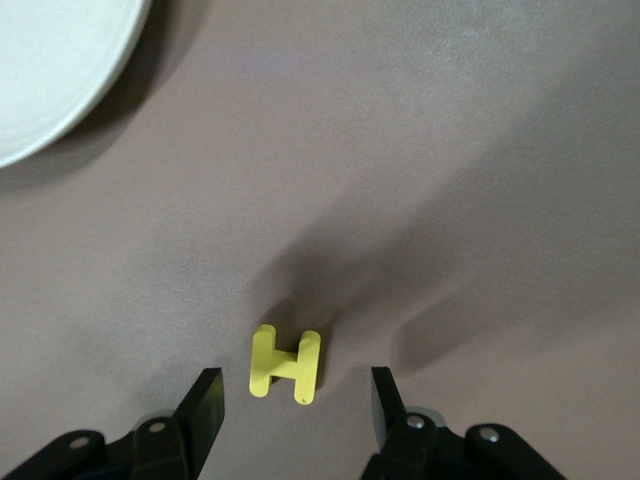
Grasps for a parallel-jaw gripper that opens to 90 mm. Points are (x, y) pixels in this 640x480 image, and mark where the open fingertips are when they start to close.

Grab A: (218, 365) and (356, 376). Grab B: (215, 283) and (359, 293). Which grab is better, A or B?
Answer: A

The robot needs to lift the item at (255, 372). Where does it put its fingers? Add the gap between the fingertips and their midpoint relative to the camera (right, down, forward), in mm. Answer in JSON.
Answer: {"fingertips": [[232, 351], [343, 370]], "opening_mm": 51, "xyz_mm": [-16, 54, 174]}

